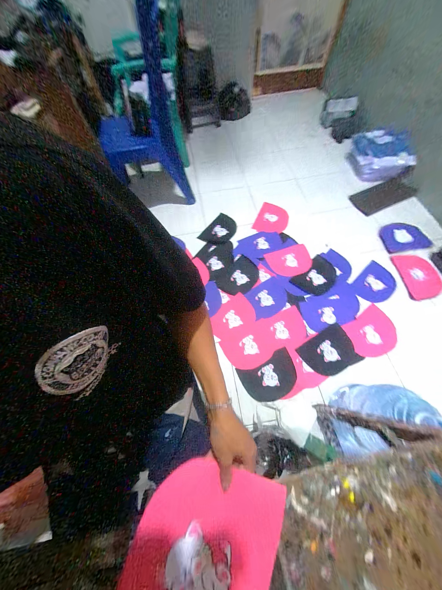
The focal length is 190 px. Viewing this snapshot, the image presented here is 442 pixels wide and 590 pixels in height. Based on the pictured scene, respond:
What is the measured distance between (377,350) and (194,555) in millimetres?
1117

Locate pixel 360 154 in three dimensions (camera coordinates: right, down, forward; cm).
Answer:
(121.1, -121.9, 164.8)

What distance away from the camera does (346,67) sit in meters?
1.578

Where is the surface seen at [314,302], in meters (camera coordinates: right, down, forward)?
(0.559, 0.042, 1.130)

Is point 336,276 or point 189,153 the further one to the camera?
point 189,153

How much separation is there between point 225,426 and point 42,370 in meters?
0.263

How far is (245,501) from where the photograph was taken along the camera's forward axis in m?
0.311

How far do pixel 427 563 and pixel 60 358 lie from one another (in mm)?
559

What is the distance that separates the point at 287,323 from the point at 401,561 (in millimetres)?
841

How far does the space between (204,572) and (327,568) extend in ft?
0.588

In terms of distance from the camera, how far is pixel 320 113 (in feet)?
6.144

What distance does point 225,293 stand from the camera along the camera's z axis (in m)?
1.156

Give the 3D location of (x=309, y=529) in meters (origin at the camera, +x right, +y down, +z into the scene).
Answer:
(0.137, 0.362, 0.293)

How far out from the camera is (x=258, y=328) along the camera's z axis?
1.076 metres

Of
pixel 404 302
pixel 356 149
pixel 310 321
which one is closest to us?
pixel 310 321

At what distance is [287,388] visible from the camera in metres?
0.934

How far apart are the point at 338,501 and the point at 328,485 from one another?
2.3 centimetres

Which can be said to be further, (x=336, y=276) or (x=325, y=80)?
(x=325, y=80)

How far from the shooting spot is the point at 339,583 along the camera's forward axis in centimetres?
27.0

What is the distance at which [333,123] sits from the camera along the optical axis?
6.188 ft

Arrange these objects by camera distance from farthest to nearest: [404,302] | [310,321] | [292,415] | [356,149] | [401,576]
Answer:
[356,149] > [404,302] > [310,321] > [292,415] > [401,576]

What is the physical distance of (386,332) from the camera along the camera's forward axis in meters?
1.032

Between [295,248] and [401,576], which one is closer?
[401,576]
